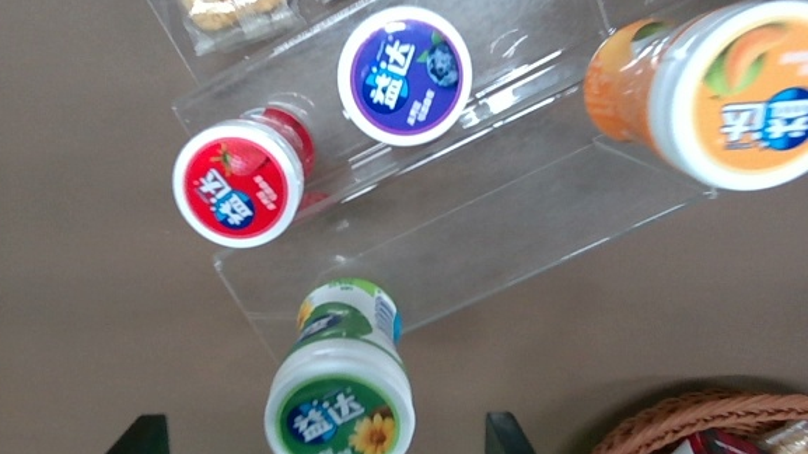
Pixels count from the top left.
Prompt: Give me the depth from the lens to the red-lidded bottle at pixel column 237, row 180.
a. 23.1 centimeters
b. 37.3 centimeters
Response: a

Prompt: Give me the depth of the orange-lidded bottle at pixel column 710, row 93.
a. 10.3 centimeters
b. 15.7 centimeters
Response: b

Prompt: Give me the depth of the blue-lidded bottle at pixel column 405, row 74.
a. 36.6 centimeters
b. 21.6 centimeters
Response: b

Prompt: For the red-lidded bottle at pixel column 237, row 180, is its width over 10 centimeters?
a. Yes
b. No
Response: b

